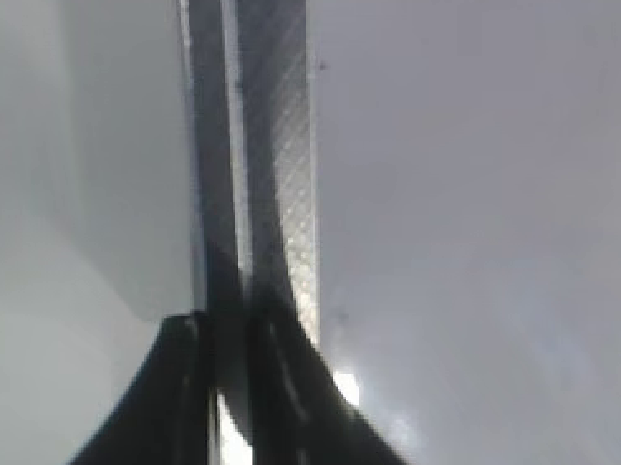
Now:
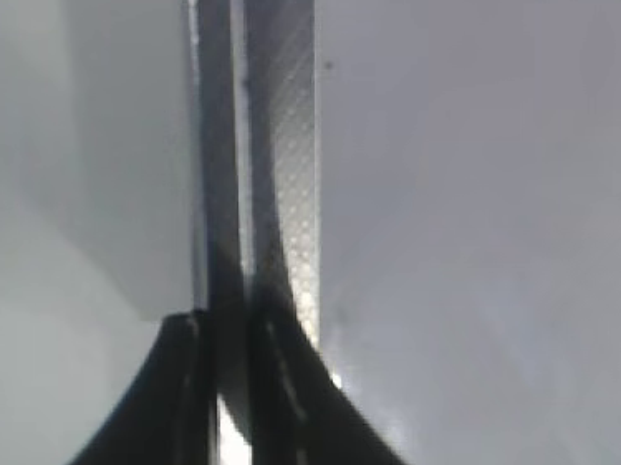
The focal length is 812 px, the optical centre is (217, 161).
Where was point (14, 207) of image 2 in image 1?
[28, 212]
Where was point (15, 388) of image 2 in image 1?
[31, 392]
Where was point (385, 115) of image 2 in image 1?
[396, 118]
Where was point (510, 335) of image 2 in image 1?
[526, 339]
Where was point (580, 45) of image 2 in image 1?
[592, 47]
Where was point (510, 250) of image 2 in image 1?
[525, 254]
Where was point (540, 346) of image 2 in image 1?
[557, 351]
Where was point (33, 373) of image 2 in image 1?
[49, 377]
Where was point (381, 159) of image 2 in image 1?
[393, 163]
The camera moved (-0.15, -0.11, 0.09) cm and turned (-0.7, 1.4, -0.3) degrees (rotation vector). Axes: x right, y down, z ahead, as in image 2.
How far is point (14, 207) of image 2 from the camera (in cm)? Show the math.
Same point in image 1: (28, 212)
Lens distortion: small
With the camera's turn undone = (28, 212) rotated by (0.7, -1.4, 0.3) degrees = (7, 201)
Shift in x = 7 - 14 = -7 px, too small to triangulate
Estimated depth: about 14.7 cm
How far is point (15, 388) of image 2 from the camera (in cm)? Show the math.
Same point in image 1: (31, 392)
Lens distortion: small
With the camera's turn undone = (31, 392) rotated by (0.7, -1.4, 0.3) degrees = (9, 382)
Shift in x = 9 - 15 = -6 px, too small to triangulate
Estimated depth: about 16.3 cm
